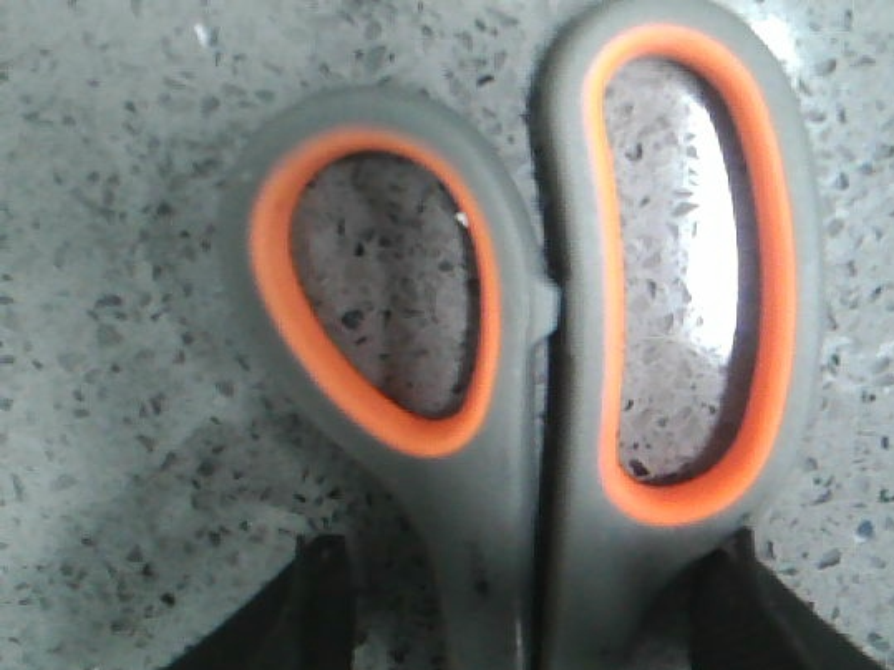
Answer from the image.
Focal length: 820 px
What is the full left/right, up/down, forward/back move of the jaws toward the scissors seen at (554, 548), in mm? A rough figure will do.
right 4 millimeters, up 8 millimeters, forward 1 millimeter
